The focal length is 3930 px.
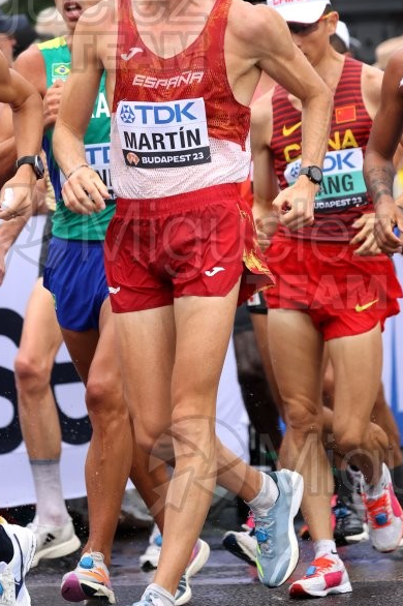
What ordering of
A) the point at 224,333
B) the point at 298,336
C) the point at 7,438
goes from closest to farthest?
the point at 224,333 < the point at 298,336 < the point at 7,438

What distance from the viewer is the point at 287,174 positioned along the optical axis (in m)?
17.0

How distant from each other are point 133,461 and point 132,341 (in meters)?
2.06

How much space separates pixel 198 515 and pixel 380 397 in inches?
218

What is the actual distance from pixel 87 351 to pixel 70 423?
350 centimetres

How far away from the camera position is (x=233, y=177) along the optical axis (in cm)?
1386

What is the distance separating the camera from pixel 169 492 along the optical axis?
519 inches

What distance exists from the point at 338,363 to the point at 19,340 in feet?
11.7

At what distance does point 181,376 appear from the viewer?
13.3m

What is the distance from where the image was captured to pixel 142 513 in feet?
65.3

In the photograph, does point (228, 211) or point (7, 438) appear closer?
point (228, 211)

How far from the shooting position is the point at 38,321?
18.0 metres

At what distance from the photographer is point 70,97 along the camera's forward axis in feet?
46.3

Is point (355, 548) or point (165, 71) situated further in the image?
point (355, 548)

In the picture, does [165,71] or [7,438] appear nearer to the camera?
[165,71]

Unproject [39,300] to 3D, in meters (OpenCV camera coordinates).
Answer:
(-0.74, -0.01, 17.98)

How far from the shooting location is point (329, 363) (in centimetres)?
1934

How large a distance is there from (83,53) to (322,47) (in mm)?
3217

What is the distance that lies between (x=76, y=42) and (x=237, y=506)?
6.49 metres

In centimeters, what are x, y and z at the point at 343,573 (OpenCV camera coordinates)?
(57, 108, 1571)

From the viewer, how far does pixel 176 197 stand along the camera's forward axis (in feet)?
45.1

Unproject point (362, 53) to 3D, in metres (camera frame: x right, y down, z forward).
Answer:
(1.41, -2.19, 34.39)

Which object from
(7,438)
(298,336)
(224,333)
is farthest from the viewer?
(7,438)
